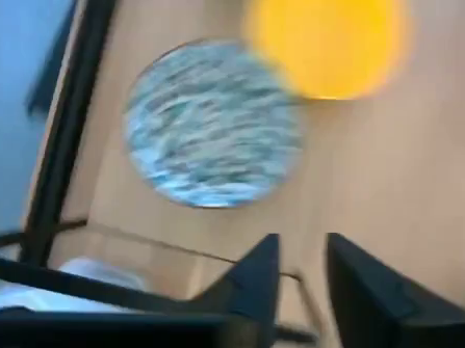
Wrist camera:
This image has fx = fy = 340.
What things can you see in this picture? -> There's a mottled blue-green round item, a yellow round item, a pale tabletop, dark gripper fingers, some black bars and something whitish at the lower left.
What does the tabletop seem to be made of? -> Light wood, or something wood-like.
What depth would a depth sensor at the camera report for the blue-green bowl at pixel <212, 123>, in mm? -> Approximately 259 millimetres
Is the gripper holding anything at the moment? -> No, its dark fingers look open and empty.
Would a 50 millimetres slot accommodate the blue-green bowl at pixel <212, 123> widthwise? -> No
